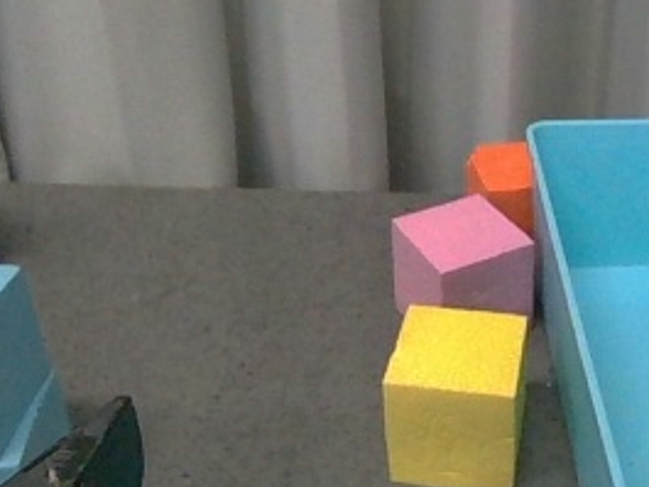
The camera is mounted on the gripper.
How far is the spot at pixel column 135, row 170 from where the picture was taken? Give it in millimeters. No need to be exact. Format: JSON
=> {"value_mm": 736}
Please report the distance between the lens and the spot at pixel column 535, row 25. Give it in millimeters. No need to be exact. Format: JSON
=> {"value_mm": 645}
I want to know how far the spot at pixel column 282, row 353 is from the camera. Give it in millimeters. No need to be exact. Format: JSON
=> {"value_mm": 561}
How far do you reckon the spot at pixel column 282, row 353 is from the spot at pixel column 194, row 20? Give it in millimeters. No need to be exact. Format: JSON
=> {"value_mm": 243}
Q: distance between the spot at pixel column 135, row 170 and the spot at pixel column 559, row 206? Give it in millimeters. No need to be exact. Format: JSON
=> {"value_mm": 320}
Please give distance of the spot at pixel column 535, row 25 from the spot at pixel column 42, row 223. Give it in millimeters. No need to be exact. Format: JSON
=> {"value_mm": 366}
